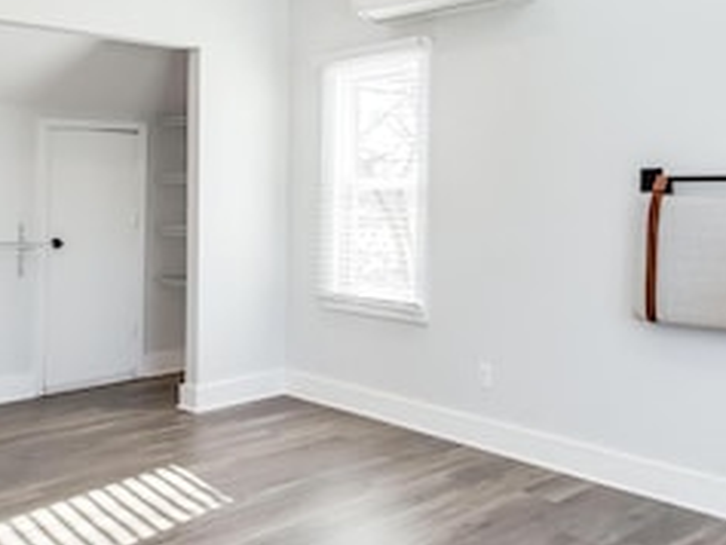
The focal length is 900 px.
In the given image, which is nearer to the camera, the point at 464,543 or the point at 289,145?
the point at 464,543

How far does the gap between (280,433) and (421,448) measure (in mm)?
778

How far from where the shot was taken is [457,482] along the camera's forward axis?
4.14 meters

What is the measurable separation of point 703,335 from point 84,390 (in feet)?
12.9

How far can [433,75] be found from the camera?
470cm

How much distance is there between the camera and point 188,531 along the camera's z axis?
3.58 meters

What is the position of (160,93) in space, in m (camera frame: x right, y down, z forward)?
(-1.36, -1.22, 6.02)

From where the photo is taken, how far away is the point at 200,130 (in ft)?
17.2

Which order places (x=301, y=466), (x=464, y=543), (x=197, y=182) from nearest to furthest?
(x=464, y=543) → (x=301, y=466) → (x=197, y=182)

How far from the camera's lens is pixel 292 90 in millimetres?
5568

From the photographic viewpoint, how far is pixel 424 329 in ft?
16.0

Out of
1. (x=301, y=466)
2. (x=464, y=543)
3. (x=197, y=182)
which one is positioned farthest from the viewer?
(x=197, y=182)

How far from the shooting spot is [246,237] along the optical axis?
5.49 metres

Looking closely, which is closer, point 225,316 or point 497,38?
point 497,38

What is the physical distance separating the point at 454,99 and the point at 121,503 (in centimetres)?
249

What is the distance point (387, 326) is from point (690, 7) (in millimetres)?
2350

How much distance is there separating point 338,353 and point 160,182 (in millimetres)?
1932

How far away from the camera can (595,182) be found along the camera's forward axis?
4.05 meters

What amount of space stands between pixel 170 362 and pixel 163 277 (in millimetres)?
627

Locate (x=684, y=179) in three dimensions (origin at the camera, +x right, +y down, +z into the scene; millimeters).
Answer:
(1351, -400, 3727)

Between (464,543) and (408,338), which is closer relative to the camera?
(464,543)

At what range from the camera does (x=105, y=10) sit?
4.71m

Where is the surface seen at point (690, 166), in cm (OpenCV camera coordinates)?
(138, -45, 373)
